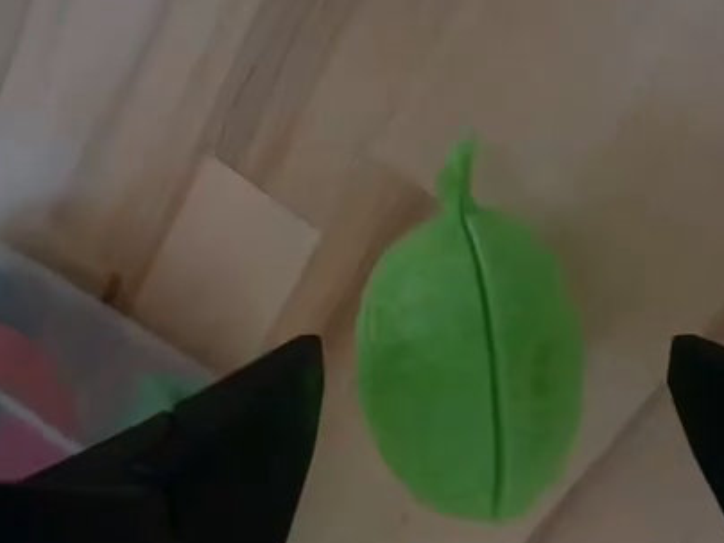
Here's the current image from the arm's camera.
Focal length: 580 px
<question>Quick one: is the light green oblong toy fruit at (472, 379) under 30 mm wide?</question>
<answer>no</answer>
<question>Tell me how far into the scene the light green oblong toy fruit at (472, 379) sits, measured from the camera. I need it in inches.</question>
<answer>4.6</answer>
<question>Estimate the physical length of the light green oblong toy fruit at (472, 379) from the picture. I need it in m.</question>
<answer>0.085</answer>
